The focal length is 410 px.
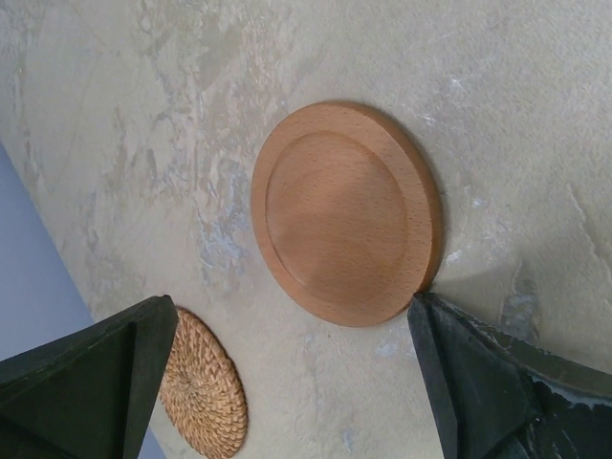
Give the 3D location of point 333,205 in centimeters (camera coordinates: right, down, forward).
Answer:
(1.1, -1.0, 16.2)

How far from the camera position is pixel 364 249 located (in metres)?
0.156

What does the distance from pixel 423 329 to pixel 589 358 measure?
49mm

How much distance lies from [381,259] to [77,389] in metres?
0.103

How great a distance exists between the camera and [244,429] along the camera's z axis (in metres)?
0.247

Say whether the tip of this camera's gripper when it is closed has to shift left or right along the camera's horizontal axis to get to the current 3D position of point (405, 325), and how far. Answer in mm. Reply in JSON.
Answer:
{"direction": "right", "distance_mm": 43}

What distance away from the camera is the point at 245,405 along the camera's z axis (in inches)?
9.66

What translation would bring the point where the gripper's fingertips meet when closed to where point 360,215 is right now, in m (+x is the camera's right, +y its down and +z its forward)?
(0.025, -0.032, 0.006)

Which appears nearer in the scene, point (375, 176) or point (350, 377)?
point (375, 176)

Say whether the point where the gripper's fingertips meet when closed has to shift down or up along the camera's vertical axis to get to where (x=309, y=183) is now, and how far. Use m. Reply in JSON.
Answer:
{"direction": "up", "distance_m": 0.045}

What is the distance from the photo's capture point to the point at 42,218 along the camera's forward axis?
0.413m

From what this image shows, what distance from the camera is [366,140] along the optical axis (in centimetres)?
14.4

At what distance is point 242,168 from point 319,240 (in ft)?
0.193

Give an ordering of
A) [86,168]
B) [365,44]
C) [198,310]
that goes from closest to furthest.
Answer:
[365,44] < [198,310] < [86,168]

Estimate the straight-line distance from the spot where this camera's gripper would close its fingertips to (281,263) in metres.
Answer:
0.042

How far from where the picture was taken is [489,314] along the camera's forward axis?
136 millimetres

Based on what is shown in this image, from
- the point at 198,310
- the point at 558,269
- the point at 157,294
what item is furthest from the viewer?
the point at 157,294

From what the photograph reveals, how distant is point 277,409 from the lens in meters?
0.226

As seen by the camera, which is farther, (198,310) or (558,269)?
(198,310)

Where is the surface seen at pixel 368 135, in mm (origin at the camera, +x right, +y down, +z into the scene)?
(22, -33, 143)

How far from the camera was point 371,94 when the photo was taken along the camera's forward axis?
14.7 cm

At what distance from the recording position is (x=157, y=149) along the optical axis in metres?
0.248

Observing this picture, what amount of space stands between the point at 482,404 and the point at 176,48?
0.211 metres

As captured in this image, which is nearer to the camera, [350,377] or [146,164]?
[350,377]

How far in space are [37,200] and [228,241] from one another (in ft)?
0.966

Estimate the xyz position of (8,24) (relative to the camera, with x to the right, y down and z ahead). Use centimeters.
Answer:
(-25.8, -17.8, 36.1)

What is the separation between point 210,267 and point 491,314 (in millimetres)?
155
